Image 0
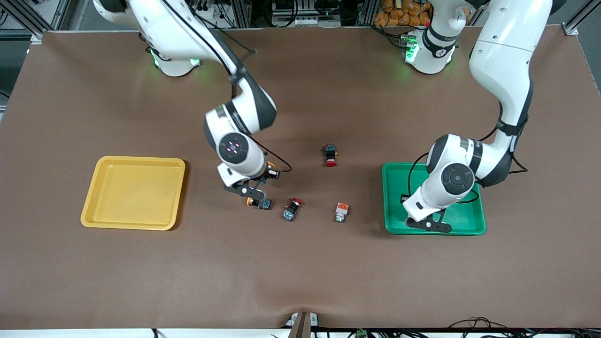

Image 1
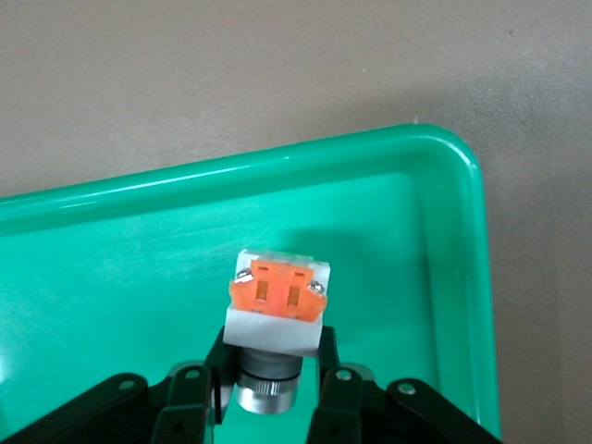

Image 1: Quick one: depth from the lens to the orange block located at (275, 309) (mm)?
133
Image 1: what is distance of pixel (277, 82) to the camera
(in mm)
173
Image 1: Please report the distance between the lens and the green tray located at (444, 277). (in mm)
179
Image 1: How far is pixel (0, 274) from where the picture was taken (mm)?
206
